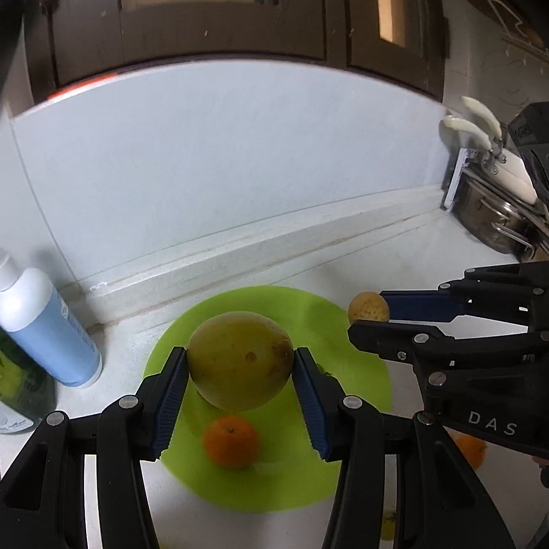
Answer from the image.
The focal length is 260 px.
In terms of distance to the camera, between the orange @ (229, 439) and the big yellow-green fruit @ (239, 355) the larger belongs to the orange.
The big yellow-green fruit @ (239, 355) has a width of 4.5 cm.
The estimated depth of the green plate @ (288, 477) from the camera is 15.5 cm.
